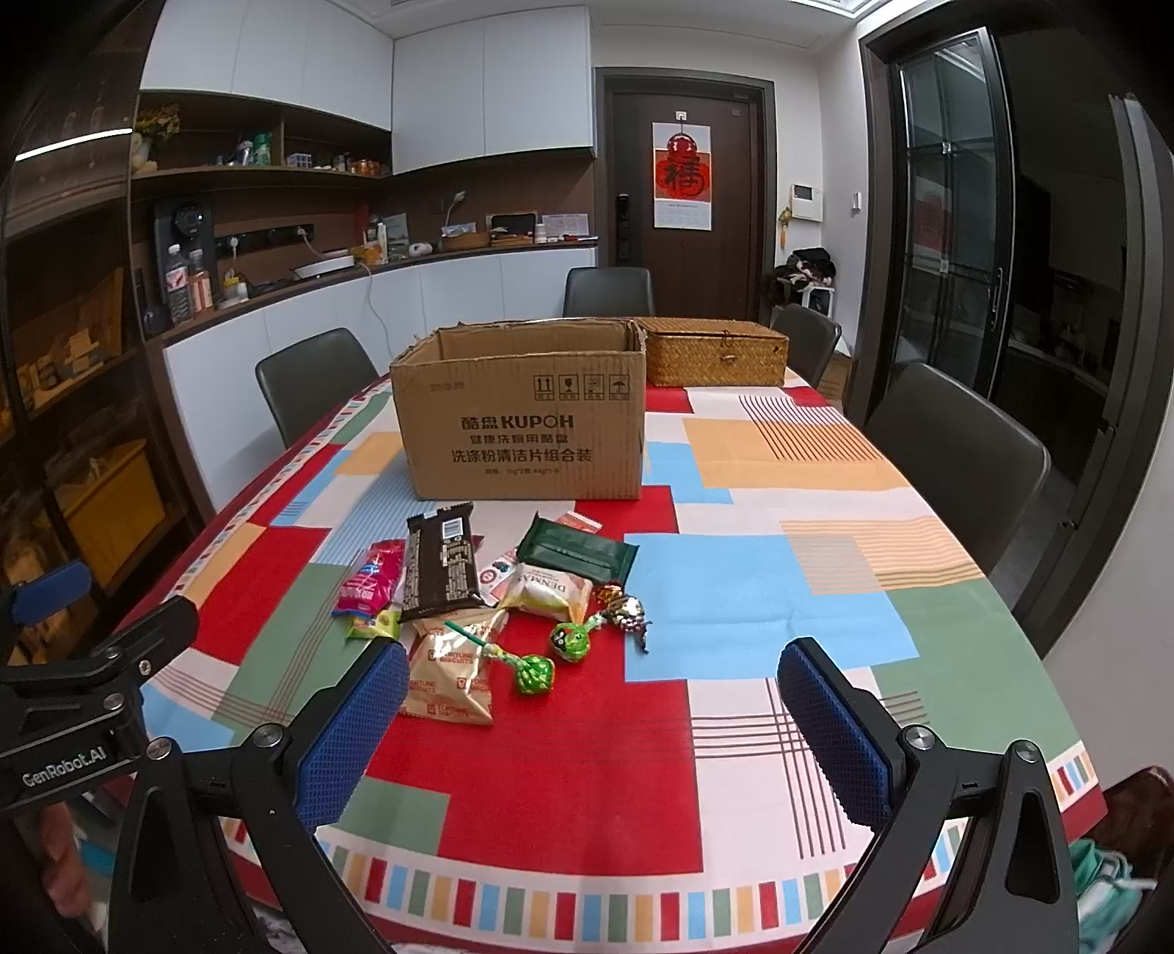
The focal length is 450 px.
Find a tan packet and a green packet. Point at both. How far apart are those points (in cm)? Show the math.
Tan packet: at (446, 667), depth ≈ 24.4 cm
Green packet: at (552, 544), depth ≈ 35.5 cm
Difference across the image ≈ 8.3 cm
Depth difference = 35.5 − 24.4 = 11.1 cm
Distance = √(difference across the image² + depth difference²) = √(8.3² + 11.1²) = 13.9 cm
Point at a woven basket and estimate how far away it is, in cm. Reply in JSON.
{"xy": [690, 352], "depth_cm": 70.3}
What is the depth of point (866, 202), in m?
1.42
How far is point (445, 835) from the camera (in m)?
0.18
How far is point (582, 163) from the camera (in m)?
1.86
